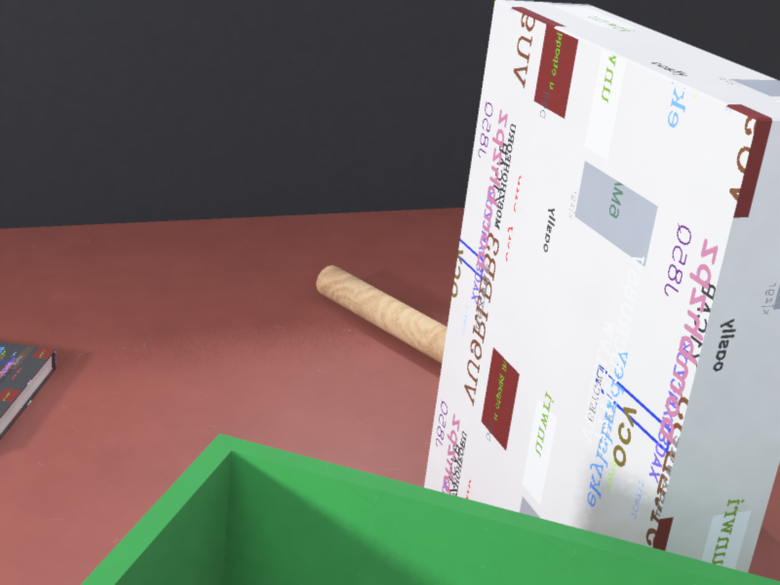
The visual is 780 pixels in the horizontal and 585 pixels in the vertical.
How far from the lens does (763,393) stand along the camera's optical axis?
0.446m

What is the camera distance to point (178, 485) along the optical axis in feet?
1.190

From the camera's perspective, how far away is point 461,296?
2.006 feet

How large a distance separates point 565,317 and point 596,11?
157 mm

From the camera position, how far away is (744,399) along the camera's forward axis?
443mm

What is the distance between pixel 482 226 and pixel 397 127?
529 millimetres

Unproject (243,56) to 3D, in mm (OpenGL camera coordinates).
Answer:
(-127, 205, -1007)

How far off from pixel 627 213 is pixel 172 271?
0.546 metres

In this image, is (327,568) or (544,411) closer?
(327,568)

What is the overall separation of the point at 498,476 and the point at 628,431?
123mm

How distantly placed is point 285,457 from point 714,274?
165 mm

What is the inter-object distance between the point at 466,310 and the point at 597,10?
0.164 metres

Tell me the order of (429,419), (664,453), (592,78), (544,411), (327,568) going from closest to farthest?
1. (327,568)
2. (664,453)
3. (592,78)
4. (544,411)
5. (429,419)

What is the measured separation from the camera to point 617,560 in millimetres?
356

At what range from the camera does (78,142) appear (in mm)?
978

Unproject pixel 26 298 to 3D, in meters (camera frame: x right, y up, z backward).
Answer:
(-0.270, -0.005, -0.863)

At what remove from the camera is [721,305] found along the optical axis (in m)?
0.419

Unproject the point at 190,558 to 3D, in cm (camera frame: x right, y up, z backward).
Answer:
(-6.3, -8.4, -36.9)

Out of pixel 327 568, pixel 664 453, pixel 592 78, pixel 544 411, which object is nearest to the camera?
pixel 327 568

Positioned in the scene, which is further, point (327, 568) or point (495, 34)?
point (495, 34)

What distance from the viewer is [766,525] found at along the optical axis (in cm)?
69.3

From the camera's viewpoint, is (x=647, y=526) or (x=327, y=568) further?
(x=647, y=526)

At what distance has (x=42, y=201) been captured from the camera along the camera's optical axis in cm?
98.6
